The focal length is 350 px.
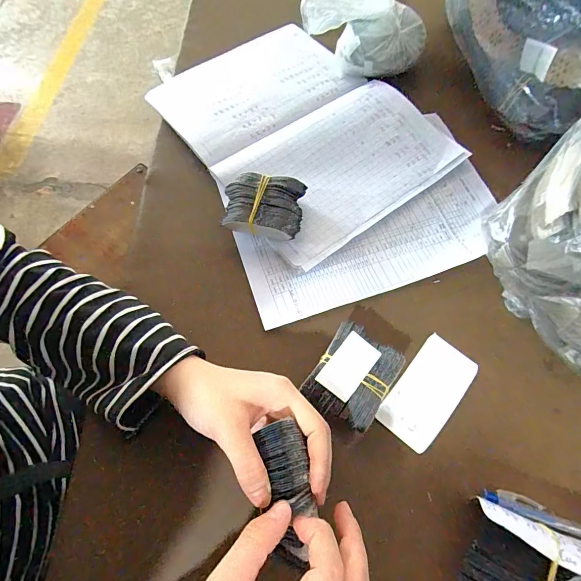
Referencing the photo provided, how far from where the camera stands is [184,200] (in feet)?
1.355

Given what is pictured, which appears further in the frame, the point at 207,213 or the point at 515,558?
the point at 207,213

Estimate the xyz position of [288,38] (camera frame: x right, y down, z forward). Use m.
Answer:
(-0.003, -0.358, 0.501)

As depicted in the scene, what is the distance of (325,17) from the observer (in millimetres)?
463

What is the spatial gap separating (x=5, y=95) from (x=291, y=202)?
171.1cm

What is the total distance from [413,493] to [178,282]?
292 mm

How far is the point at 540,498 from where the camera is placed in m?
0.287

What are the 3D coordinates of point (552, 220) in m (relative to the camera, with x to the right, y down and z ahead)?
(0.219, -0.058, 0.295)

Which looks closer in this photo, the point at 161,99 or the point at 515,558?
the point at 515,558

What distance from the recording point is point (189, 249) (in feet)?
1.272

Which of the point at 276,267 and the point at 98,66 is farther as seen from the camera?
the point at 98,66

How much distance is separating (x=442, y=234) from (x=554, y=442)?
0.219m

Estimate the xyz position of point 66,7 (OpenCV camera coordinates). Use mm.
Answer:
(-945, -1195, 1489)

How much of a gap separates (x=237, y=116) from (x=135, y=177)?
33.6cm

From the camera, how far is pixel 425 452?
0.301 m

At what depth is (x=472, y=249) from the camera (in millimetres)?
375

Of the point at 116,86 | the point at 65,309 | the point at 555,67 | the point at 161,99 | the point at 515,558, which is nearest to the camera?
the point at 515,558

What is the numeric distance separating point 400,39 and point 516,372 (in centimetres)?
41.1

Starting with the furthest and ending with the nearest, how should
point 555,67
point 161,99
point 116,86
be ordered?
point 116,86 > point 161,99 > point 555,67

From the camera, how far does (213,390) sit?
0.260 m

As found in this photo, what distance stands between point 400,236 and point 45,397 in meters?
0.451

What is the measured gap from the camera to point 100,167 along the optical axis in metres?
1.277

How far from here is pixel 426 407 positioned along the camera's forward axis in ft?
1.043
